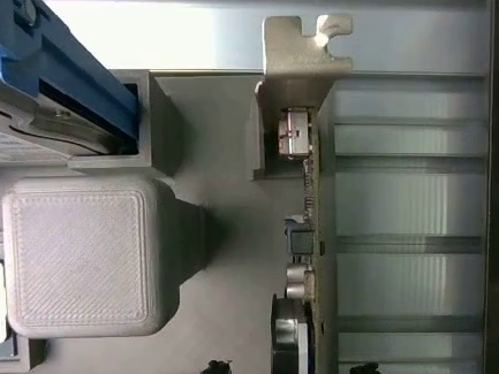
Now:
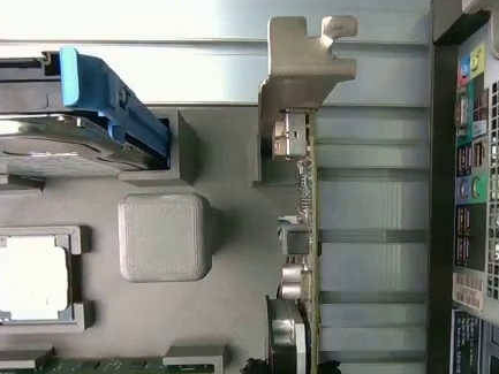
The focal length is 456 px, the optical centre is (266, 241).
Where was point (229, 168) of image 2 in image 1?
[222, 156]
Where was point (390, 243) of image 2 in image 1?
[431, 254]
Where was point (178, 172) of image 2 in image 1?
[149, 157]
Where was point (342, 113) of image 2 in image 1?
[370, 84]
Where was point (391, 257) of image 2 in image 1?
[432, 272]
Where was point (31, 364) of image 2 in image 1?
out of view
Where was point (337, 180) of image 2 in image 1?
[358, 171]
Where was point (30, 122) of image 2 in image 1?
out of view
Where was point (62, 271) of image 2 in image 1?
out of view
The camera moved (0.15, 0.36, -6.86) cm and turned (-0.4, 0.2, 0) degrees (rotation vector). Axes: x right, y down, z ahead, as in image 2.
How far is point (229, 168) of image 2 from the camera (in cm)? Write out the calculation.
Same point in image 1: (222, 156)
Lens distortion: small
Corrected for the turn = (222, 156) rotated by (0.4, -0.2, 0) degrees = (220, 153)
Disparity in y = 153 - 168 = -15 px
Pixels from centre = 153 - 241 = -88 px
Depth = (focal length * move down - pixels from centre * move ahead) / disparity = (456 * 0.36 - (-88) * (-6.86)) / (-15) = (164.16 - 603.68) / (-15) = -439.52 / (-15) = 29.3 cm
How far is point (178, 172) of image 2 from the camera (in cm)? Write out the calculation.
Same point in image 1: (149, 157)
Lens distortion: small
Corrected for the turn = (149, 157) rotated by (0.4, -0.2, 0) degrees = (147, 154)
Disparity in x = 147 - 178 = -31 px
Pixels from centre = 147 - 266 = -119 px
Depth = (focal length * move right - pixels from centre * move ahead) / disparity = (456 * 0.15 - (-119) * (-6.86)) / (-31) = (68.4 - 816.34) / (-31) = -747.94 / (-31) = 24.1 cm
